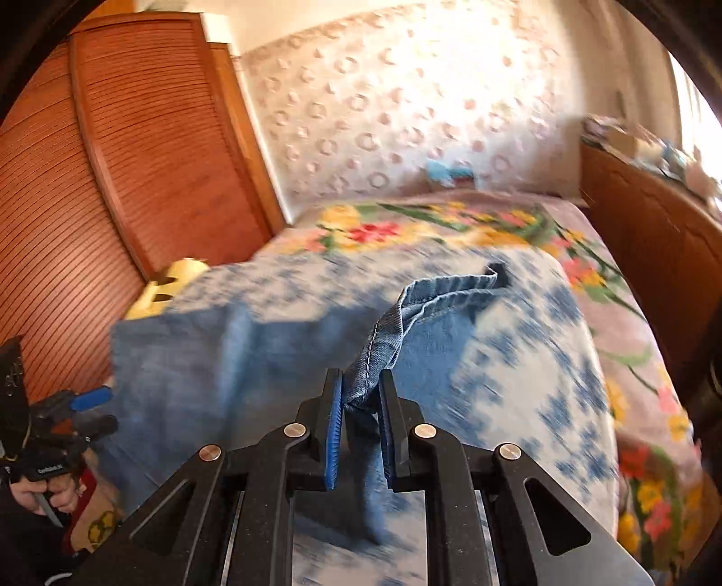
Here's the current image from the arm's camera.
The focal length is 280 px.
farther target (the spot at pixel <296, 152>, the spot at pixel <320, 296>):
The spot at pixel <296, 152>
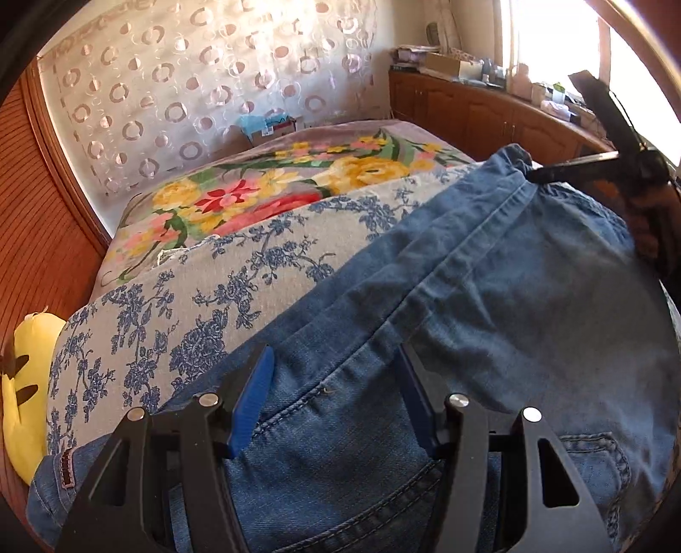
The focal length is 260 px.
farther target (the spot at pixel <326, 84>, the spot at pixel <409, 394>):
The spot at pixel <326, 84>
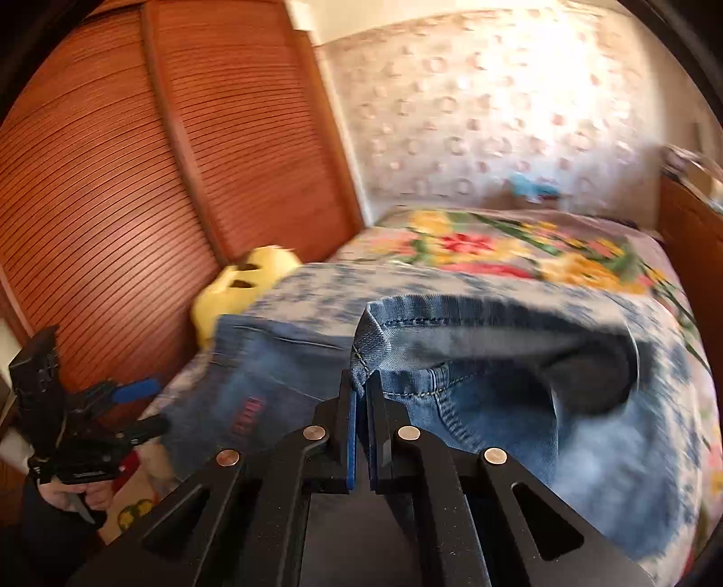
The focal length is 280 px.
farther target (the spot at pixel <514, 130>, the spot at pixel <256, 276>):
The spot at pixel <514, 130>
